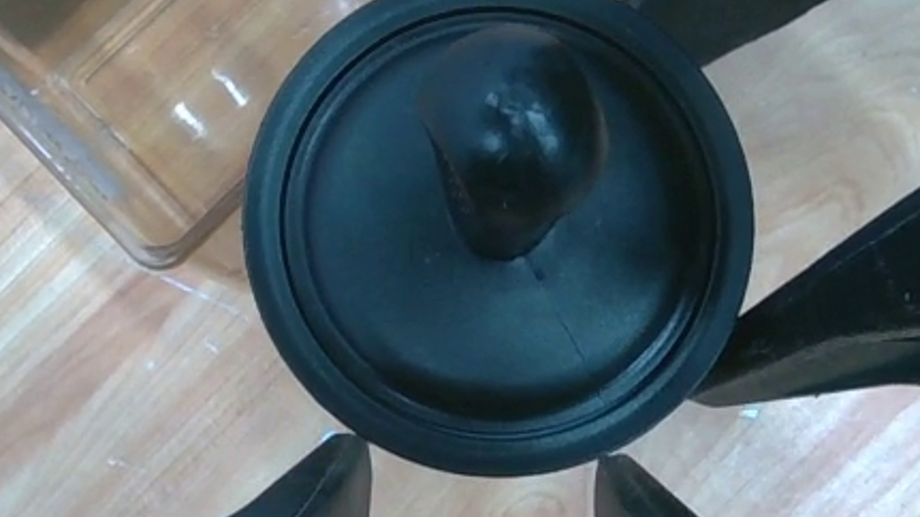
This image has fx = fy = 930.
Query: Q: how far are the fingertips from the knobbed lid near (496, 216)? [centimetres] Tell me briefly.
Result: Distance from the claw tips to the knobbed lid near (496, 216) is estimated at 7.9 centimeters.
